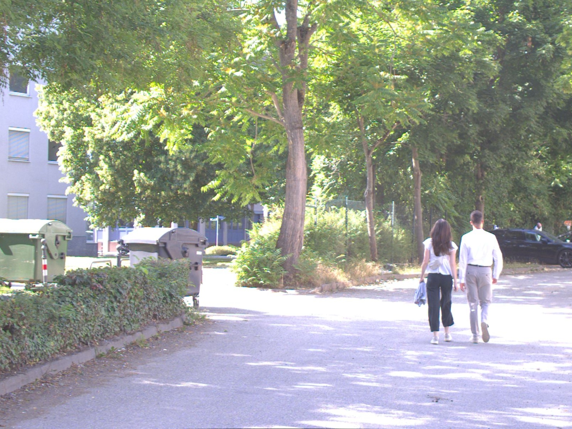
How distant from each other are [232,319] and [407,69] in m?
13.9

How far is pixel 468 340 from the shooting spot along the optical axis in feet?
55.5

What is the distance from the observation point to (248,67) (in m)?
27.1

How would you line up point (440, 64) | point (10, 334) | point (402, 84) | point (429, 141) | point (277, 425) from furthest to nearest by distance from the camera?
point (429, 141)
point (440, 64)
point (402, 84)
point (10, 334)
point (277, 425)

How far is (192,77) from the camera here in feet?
53.7

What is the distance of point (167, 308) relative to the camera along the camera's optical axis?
55.1 ft

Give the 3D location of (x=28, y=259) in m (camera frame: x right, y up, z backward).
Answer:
(-5.05, -0.87, -24.00)

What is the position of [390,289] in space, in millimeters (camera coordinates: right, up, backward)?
(2372, -1687, -27935)

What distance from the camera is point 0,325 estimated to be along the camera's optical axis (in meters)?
10.1

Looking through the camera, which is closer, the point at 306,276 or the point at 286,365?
the point at 286,365

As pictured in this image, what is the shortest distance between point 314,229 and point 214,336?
1140 cm

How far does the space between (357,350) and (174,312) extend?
10.3ft

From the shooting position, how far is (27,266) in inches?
948

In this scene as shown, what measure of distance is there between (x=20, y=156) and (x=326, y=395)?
48.2m

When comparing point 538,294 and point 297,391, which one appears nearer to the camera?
point 297,391

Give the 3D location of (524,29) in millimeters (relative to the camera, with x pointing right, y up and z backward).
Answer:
(7087, 5454, -36403)

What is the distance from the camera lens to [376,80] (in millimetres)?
28547

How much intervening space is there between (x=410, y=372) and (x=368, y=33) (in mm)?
18099

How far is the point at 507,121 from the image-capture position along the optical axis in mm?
37389

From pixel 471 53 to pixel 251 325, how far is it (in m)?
15.3

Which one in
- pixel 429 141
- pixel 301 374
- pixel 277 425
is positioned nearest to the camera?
pixel 277 425

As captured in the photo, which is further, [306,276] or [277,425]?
[306,276]

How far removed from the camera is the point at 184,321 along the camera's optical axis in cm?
1741
